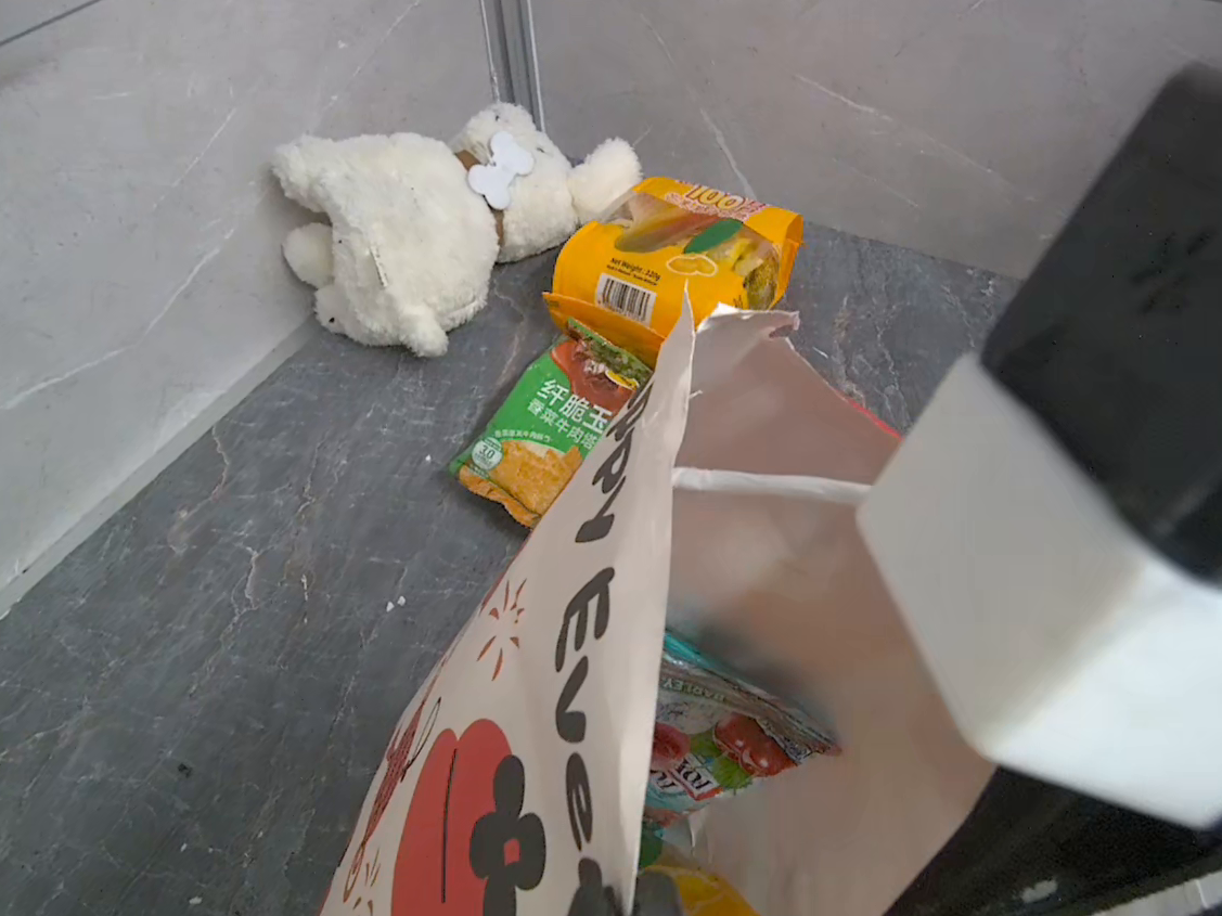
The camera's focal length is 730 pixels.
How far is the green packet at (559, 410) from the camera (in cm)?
50.9
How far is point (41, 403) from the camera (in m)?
0.46
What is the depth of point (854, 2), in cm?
58.0
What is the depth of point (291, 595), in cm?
44.3
